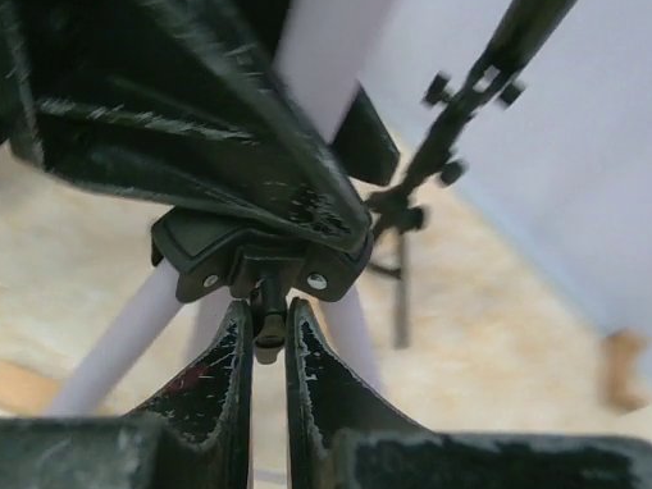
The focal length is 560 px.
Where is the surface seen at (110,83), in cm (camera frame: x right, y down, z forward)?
(-4.6, -3.4, 11.5)

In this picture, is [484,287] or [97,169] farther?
[484,287]

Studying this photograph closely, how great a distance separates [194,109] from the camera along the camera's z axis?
11.7 cm

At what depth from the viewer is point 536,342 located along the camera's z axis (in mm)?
536

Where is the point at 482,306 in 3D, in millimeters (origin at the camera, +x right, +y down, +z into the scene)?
(148, 59, 541)

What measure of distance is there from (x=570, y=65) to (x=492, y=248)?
0.191 metres

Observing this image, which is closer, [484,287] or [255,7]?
[255,7]

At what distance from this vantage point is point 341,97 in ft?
0.385

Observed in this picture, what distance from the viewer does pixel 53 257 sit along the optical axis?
0.420m

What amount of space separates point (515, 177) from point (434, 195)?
8.6 cm

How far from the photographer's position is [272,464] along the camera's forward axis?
385 mm

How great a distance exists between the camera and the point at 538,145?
0.574m

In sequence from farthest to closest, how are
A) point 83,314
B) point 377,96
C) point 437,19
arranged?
point 377,96 > point 437,19 > point 83,314

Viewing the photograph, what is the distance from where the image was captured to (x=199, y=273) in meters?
0.142

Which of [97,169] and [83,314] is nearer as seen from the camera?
[97,169]

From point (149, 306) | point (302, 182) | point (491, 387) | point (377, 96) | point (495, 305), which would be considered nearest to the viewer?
point (302, 182)

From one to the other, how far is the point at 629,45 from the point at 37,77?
1.673ft

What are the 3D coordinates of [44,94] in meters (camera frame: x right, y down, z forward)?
(-0.059, -0.032, 0.112)

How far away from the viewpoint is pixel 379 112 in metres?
0.690

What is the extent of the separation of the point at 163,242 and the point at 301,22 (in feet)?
0.218

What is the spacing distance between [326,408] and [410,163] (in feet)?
1.160

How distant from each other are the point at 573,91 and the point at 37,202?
490mm

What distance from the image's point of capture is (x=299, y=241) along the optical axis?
0.146m
